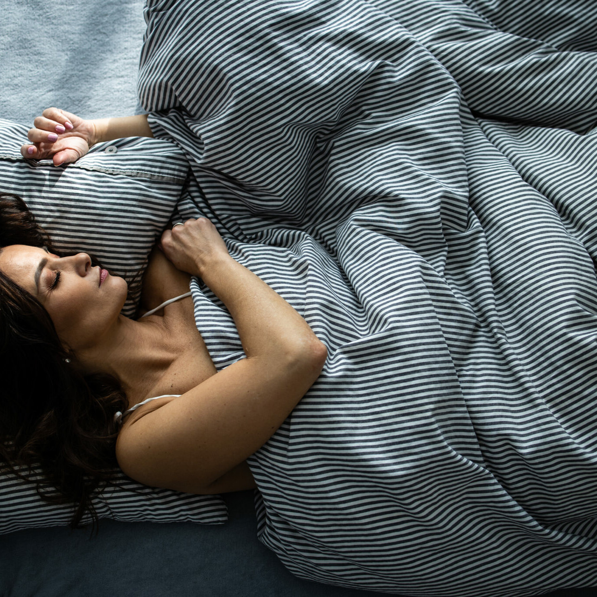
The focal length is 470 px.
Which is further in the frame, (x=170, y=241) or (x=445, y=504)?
(x=170, y=241)

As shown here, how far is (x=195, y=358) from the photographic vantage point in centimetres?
101

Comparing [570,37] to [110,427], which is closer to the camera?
[110,427]

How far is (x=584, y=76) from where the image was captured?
112 centimetres

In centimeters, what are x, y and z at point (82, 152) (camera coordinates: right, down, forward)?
(-52, -35, 113)

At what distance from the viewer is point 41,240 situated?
1015 millimetres

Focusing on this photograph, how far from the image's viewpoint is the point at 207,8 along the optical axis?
3.32 ft

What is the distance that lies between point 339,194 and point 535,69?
1.87 feet

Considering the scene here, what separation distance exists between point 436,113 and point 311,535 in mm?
943

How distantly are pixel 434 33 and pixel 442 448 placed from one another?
1.00 metres

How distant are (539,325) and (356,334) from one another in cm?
35

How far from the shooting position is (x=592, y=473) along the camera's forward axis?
0.84 metres

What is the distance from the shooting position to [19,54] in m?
1.52

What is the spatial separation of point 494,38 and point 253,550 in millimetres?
1341

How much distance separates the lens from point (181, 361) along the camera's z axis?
1.02 metres

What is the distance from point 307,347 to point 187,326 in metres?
0.34

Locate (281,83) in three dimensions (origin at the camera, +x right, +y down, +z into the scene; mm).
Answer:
(-37, -464, 1009)

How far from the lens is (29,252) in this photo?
932 millimetres

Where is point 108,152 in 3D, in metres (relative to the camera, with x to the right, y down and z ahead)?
(-0.46, -0.35, 1.12)

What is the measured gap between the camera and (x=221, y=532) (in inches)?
41.3

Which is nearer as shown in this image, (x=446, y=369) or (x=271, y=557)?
(x=446, y=369)
